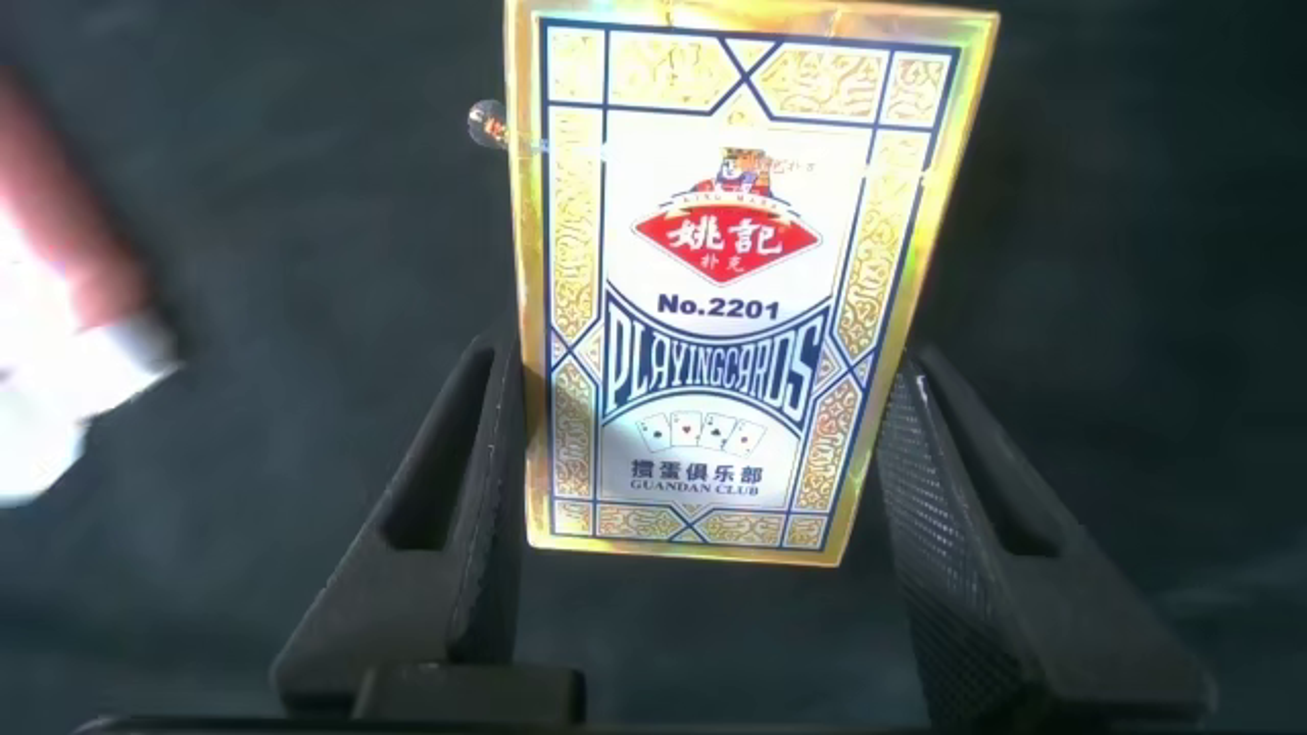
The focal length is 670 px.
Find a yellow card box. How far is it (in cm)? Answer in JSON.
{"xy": [738, 131], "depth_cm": 9.7}
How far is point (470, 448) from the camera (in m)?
0.107
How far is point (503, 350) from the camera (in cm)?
12.0
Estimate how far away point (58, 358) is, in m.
0.192
